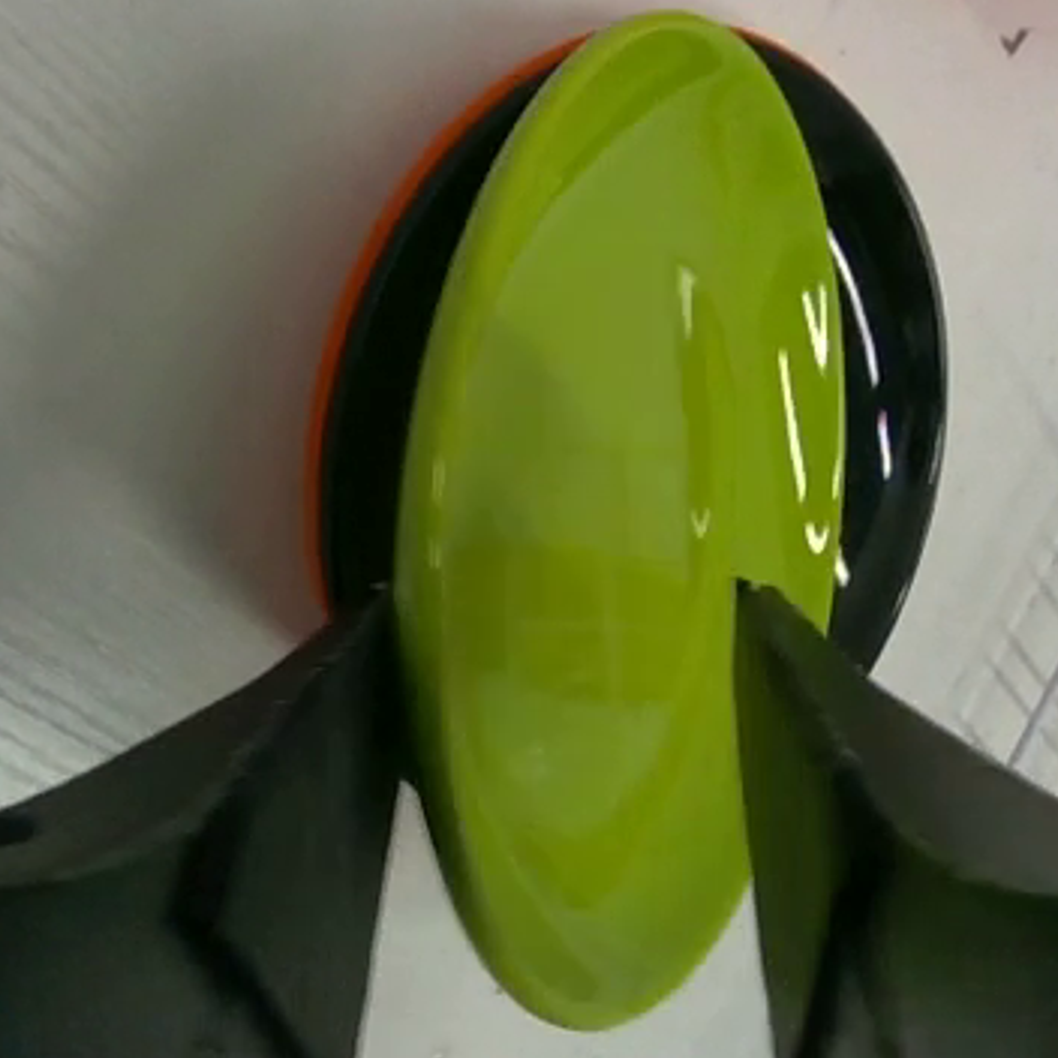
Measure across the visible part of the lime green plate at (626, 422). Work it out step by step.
True size: about 14.4 cm
Opposite edges: (585, 1027), (652, 16)
Size in pixels = sqrt((652 - 585)^2 + (1027 - 16)^2) = 1013 px
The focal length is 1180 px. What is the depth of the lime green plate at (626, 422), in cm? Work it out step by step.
Depth = focal length * true size / size in pixels = 1180 * 14.4 / 1013 = 16.8 cm
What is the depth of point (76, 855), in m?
0.067
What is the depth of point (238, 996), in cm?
7.8
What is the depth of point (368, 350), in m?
0.166
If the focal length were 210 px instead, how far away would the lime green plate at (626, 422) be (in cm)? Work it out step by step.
Depth = focal length * true size / size in pixels = 210 * 14.4 / 1013 = 3.0 cm
